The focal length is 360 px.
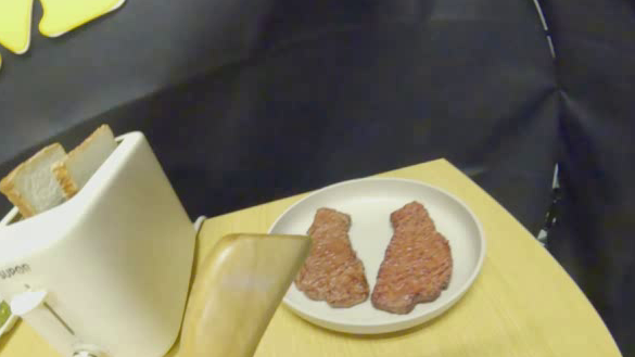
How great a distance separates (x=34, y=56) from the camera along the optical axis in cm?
38.7

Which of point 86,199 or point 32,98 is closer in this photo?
point 86,199

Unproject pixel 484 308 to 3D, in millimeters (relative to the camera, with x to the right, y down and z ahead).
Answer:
(139, 102, 235)

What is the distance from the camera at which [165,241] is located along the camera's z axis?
288 millimetres

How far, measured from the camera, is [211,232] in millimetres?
414

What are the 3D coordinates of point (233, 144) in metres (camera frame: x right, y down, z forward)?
(-0.130, -0.062, 0.547)

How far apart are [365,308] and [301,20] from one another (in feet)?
1.527

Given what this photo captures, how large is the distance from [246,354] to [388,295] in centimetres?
19.2

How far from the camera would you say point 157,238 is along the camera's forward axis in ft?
0.899

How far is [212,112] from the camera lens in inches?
20.29

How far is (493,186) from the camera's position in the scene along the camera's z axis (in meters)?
0.731

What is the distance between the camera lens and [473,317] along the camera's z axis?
0.756 ft

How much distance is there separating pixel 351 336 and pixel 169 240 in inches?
7.51

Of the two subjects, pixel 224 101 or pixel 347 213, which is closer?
pixel 347 213

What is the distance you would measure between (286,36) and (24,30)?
0.413 m

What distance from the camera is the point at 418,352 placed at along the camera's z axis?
0.212 metres

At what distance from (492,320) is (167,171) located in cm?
49.9

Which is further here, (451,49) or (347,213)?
(451,49)

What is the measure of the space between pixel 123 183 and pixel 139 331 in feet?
0.436

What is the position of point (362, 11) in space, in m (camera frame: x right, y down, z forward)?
(0.097, -0.313, 0.521)

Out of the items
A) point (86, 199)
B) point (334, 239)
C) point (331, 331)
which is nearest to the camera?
point (86, 199)

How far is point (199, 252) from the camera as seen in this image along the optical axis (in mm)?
374

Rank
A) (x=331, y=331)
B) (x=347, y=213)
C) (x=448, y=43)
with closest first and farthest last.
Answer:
1. (x=331, y=331)
2. (x=347, y=213)
3. (x=448, y=43)
